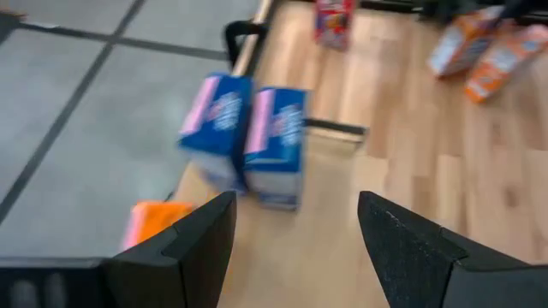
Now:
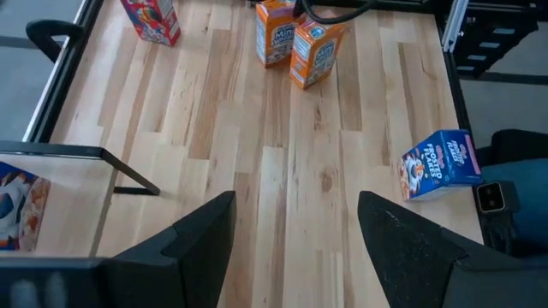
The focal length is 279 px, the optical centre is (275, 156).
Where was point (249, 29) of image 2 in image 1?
[417, 41]
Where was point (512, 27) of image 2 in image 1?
out of view
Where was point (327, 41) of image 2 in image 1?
[536, 55]
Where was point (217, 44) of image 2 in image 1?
[386, 52]
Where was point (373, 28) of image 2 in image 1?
out of view
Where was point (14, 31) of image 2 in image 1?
[144, 35]
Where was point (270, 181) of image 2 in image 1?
[449, 189]
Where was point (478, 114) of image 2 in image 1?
out of view
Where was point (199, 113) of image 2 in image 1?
[373, 114]
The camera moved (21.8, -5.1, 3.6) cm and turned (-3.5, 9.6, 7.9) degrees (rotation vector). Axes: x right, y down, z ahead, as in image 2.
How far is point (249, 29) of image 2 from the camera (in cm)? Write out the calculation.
Match in image 1: (417, 41)
Lens distortion: small
With the camera's turn undone = (417, 41) rotated by (3.5, -9.6, -7.9) degrees = (348, 14)
Parallax in x = 348 - 249 = 99 px
Pixels from centre = 348 - 275 = 73 px
Depth = (focal length · move right - pixels from centre · move ahead) / parallax = (279 · 21.8 - 73 · 3.6) / 99 = (6082.2 - 262.8) / 99 = 5819.4 / 99 = 58.8 cm
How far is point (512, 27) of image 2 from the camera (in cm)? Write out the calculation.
Match in image 1: out of view, so can't triangulate
Estimated depth ≈ 63.6 cm
